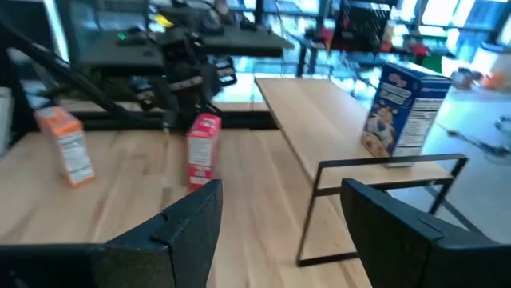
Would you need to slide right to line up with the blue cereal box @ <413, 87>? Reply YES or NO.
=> YES.
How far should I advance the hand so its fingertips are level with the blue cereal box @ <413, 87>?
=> Around 0.202 m.
